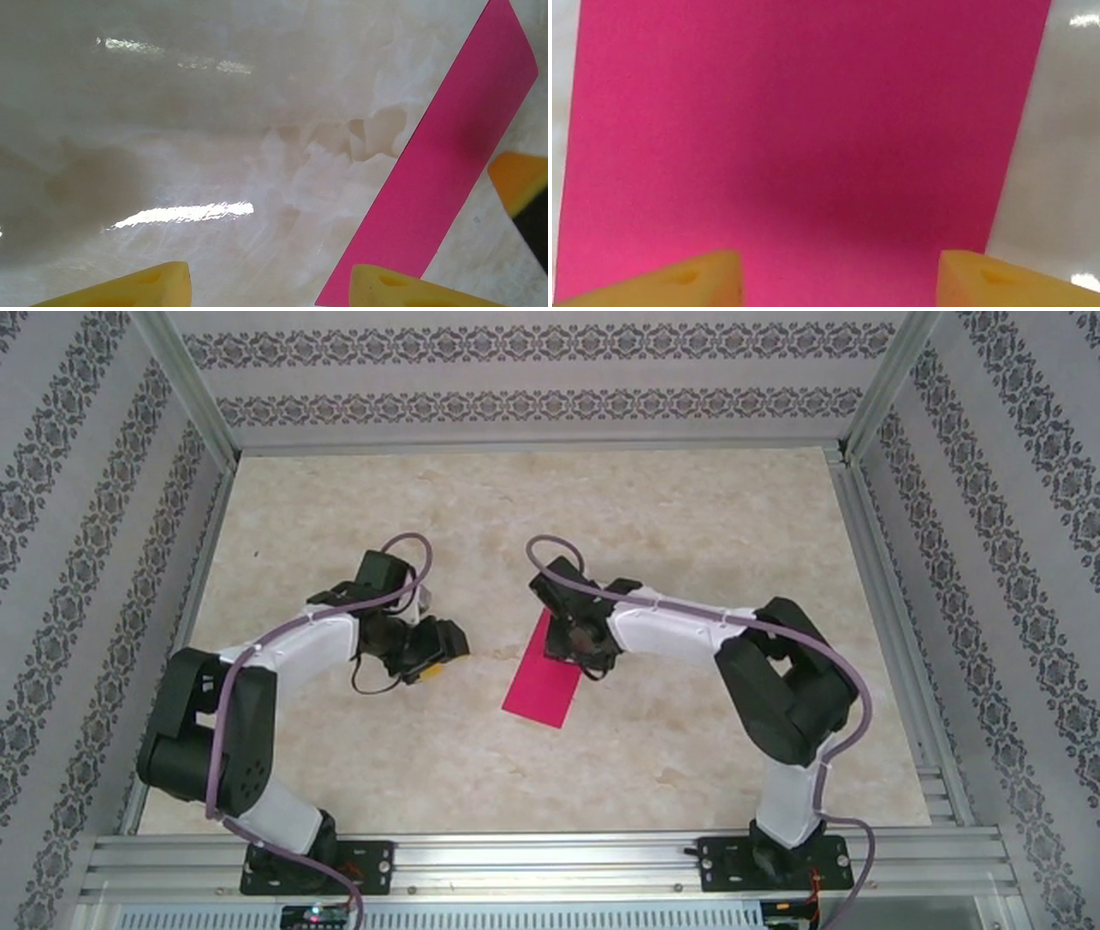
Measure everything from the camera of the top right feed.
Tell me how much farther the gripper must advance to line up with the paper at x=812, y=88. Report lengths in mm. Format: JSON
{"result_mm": 25}
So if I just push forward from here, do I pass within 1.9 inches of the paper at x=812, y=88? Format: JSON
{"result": true}
